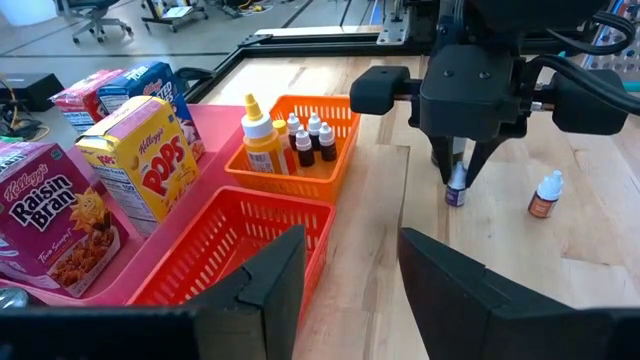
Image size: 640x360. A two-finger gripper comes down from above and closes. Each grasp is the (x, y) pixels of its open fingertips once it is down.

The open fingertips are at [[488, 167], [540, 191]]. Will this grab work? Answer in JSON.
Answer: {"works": false, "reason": "finger_hits_object"}

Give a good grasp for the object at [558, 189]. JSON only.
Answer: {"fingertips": [[526, 180], [565, 220]]}

